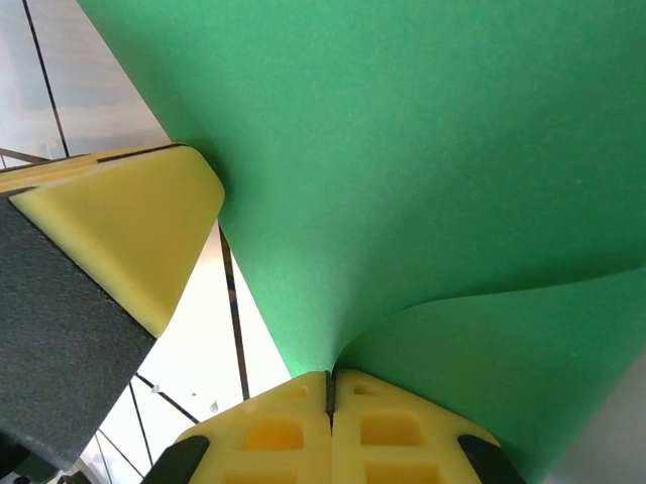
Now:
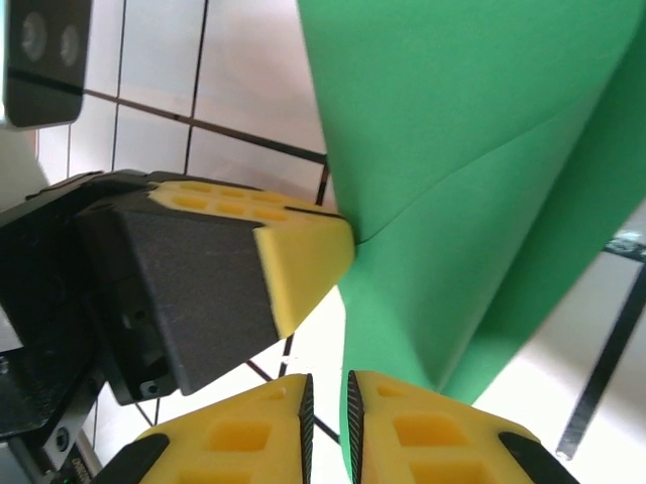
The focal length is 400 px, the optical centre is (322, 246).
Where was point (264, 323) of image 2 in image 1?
moved
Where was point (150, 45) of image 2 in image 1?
[0, 79]
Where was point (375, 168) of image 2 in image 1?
[277, 212]
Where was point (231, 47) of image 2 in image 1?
[73, 68]
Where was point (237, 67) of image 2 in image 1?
[88, 93]
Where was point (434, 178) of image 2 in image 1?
[354, 221]
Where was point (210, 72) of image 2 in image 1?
[65, 104]
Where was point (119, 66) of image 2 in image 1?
out of view
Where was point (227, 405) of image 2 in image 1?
on the gripper
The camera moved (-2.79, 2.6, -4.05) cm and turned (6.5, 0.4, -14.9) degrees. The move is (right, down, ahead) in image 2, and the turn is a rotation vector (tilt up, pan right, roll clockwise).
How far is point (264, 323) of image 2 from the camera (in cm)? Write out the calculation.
Match in image 1: it moved, so can't triangulate
Estimated depth ~ 11.3 cm
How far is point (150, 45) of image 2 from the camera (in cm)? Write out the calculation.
Match in image 1: (0, 79)
Lens distortion: small
Corrected for the turn = (0, 79) rotated by (-6.5, -0.4, 14.9) degrees = (57, 56)
Parallax in x = 57 - 150 = -93 px
Pixels from centre = 57 - 322 = -265 px
Depth = (focal length * move right - pixels from centre * move ahead) / parallax = (400 * (-2.79) - (-265) * (-4.05)) / (-93) = (-1116 - 1073.25) / (-93) = -2189.25 / (-93) = 23.5 cm
